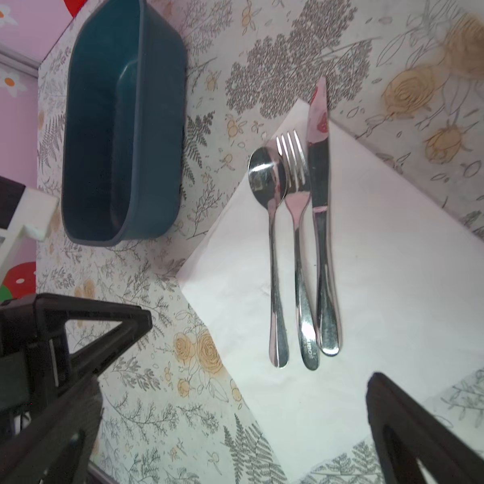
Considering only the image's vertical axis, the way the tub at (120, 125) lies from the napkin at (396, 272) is up.
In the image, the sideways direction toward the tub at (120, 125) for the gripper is left.
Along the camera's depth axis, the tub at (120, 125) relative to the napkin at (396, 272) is farther.
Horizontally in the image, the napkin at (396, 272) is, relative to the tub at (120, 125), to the right.
